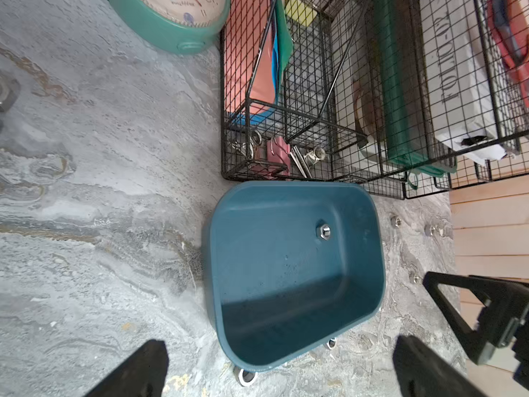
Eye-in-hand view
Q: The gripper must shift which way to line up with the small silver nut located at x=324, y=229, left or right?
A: right
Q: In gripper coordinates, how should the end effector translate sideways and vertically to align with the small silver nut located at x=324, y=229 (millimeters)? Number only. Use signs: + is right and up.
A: [64, -98]
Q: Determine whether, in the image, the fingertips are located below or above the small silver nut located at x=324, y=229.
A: below
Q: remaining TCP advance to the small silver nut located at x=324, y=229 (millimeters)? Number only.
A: 240
